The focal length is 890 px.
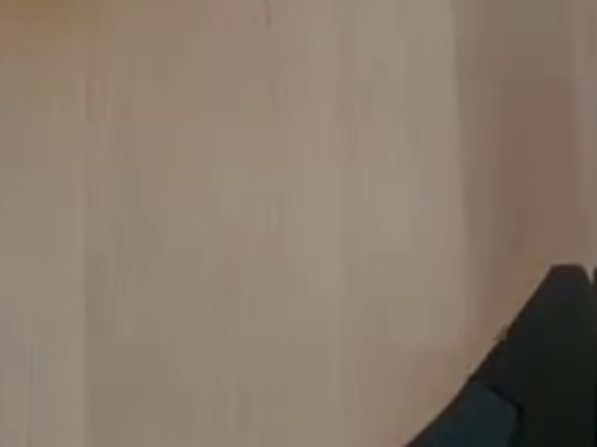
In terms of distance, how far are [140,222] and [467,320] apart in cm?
13.2

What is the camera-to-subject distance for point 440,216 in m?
0.36

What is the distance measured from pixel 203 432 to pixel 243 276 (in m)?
0.06

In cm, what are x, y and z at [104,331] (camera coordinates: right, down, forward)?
(-6.8, 3.9, 35.2)

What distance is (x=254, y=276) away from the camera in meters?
0.35

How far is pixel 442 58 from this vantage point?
1.213ft

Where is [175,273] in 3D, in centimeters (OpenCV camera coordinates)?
(-4.4, 1.9, 35.6)

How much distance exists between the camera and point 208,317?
0.35 meters

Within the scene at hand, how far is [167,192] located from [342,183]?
0.220 ft

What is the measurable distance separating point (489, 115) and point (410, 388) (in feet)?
0.38

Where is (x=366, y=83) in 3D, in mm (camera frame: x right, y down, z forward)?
(29, -58, 369)

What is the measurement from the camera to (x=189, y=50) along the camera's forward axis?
372mm

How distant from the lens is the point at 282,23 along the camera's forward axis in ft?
1.23

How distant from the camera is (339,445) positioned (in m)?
0.34

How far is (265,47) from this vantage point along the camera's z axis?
0.37 metres

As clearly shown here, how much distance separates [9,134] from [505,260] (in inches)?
7.79

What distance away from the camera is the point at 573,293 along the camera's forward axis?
3.61 inches

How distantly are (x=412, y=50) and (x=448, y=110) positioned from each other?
3.0 cm
